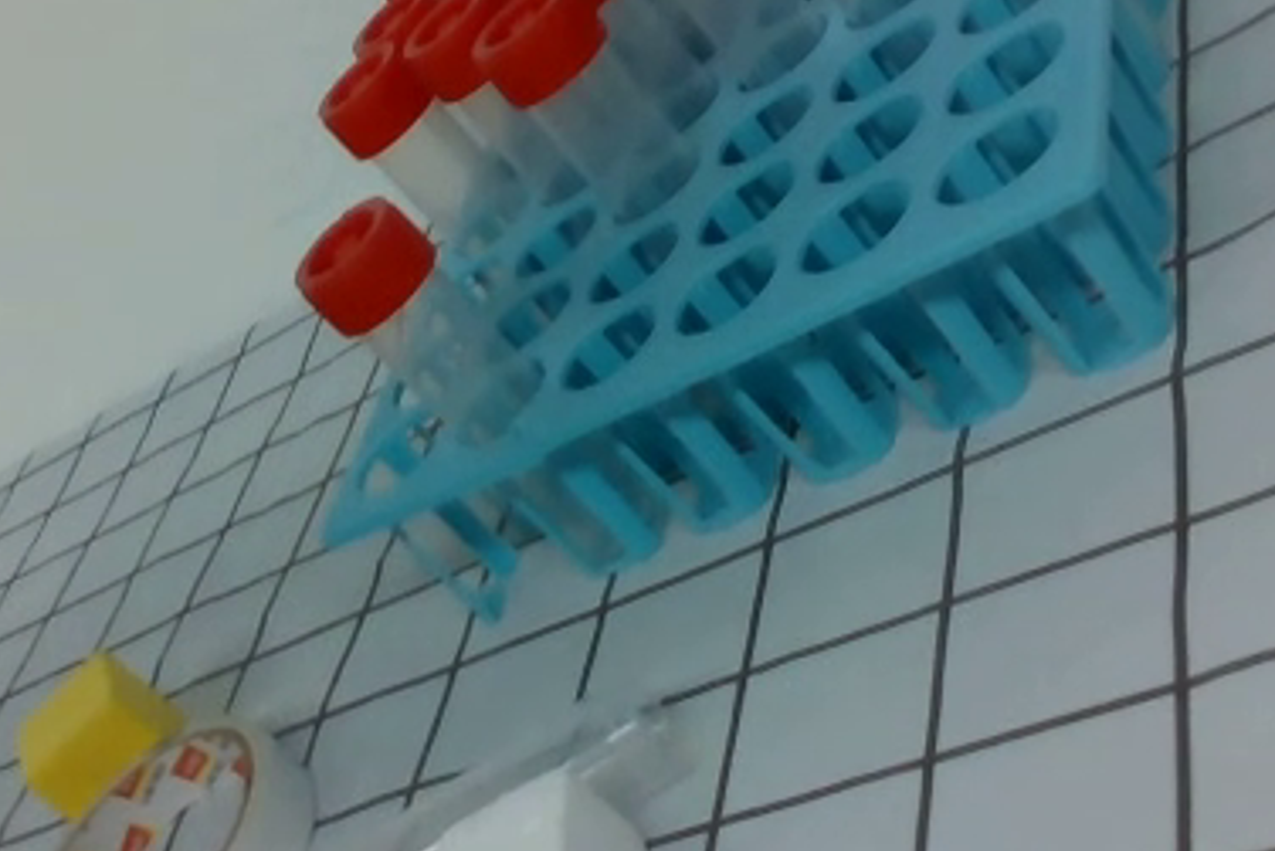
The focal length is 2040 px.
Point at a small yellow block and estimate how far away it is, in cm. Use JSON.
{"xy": [103, 717], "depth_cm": 56.3}
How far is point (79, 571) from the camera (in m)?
0.744
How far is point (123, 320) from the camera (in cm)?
83.2
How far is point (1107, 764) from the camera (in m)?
0.338
